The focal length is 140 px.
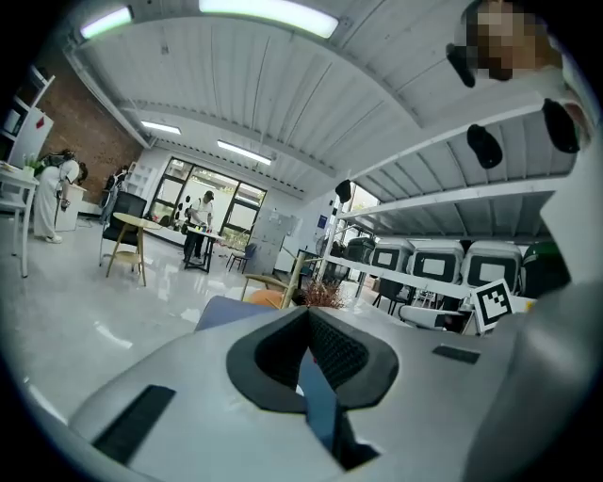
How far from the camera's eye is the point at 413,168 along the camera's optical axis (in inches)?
35.59

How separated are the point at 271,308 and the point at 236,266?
3354 mm

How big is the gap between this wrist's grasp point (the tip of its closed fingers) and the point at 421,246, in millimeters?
884

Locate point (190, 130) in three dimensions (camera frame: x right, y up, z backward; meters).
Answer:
(-2.748, 2.603, -2.352)

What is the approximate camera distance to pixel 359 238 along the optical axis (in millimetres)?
1242

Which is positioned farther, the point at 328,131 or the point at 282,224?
the point at 282,224

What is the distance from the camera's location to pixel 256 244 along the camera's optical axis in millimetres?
3734

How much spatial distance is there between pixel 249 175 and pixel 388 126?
148.61 inches

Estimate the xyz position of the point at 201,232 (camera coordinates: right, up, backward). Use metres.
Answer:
(-1.979, 0.123, -2.351)

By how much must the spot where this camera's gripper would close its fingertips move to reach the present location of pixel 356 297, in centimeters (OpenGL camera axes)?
(57.6, -61.6, -139.4)

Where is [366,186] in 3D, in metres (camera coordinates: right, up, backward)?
(0.665, 0.560, -1.419)

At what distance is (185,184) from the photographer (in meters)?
3.429

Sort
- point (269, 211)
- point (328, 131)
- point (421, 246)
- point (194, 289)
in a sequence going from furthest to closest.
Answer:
point (269, 211), point (328, 131), point (194, 289), point (421, 246)

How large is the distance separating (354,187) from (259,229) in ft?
13.814

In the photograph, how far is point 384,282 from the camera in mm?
2026

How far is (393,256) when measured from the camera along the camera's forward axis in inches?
33.85

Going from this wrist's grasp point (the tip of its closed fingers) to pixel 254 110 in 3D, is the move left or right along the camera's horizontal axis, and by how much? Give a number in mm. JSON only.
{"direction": "left", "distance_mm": 822}

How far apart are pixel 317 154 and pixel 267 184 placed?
2.132 metres

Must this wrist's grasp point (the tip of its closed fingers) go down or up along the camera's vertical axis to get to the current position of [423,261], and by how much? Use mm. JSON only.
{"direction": "down", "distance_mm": 74}

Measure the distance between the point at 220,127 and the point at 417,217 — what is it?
3.237 metres

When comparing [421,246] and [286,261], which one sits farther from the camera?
[286,261]

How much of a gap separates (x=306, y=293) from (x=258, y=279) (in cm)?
62.5

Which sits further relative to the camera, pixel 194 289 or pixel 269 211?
pixel 269 211

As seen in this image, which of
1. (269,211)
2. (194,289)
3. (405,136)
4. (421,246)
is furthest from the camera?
(269,211)

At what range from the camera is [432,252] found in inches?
24.37

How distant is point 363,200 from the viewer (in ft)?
18.815

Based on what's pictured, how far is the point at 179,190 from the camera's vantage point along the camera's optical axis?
11.091 ft
